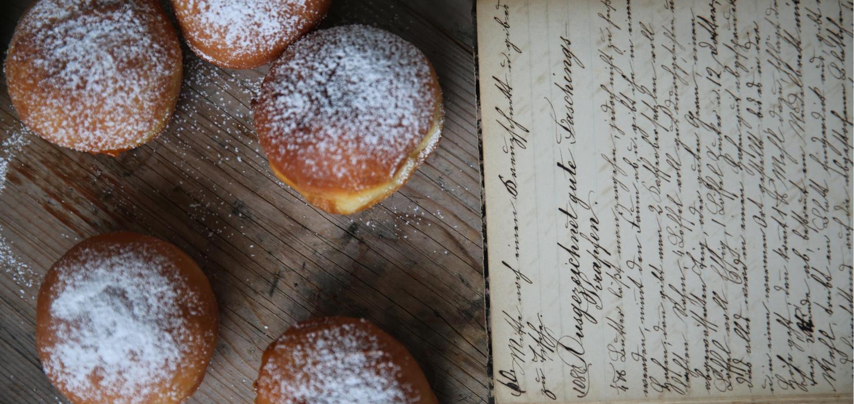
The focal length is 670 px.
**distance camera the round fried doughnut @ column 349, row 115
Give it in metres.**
The depth is 0.255 metres.

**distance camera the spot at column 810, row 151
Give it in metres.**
The depth is 0.262 metres.

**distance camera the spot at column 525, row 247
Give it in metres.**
The depth is 0.270 metres.

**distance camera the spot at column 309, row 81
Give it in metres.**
The depth is 0.260 metres.

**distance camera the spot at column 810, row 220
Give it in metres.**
The depth is 0.262 metres.

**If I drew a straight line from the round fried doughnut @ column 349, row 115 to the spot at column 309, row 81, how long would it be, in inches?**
0.8 inches or so.

